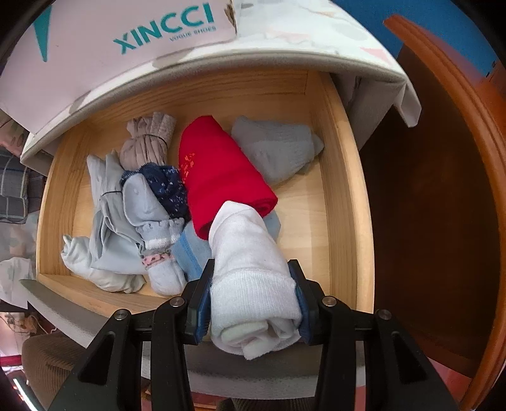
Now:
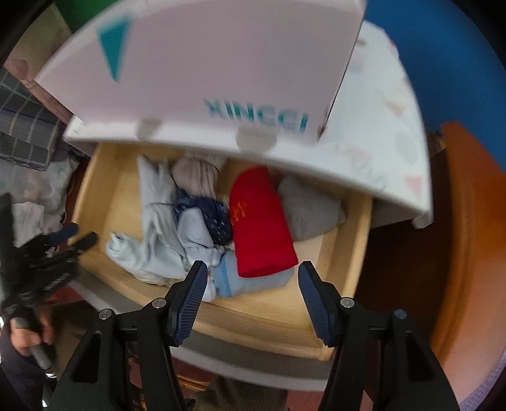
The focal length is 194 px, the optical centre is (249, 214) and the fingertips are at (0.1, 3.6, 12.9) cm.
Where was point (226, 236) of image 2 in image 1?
[183, 203]
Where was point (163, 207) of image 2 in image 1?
[111, 195]
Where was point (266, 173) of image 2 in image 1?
[212, 120]
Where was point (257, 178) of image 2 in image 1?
[203, 126]
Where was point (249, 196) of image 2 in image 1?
[196, 144]
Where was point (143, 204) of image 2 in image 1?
[95, 203]
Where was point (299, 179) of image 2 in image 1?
[252, 118]
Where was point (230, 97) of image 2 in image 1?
[134, 25]
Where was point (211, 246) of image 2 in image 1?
[165, 218]
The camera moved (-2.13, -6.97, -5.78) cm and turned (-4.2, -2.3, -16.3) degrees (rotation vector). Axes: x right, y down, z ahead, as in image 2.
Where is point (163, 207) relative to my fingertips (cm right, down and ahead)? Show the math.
In image 1: (111, 195)
Lens distortion: too large to triangulate
Depth ~ 22.1 cm
Right of the camera ~ -10.7 cm
Down from the camera ~ -0.8 cm
Offset = (right, down, depth) - fingertips = (-10.7, -0.8, 22.1) - (0.1, 3.6, 12.9) = (-10.8, -4.4, 9.2) cm
Between the fingers? no
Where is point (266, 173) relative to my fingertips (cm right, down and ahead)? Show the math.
In image 1: (212, 120)
Lens distortion: too large to triangulate
Depth ~ 24.3 cm
Right of the camera ~ 2.1 cm
Down from the camera ~ -5.3 cm
Offset = (right, down, depth) - fingertips = (2.1, -5.3, 24.3) - (0.1, 3.6, 12.9) = (2.0, -8.9, 11.4) cm
Between the fingers? no
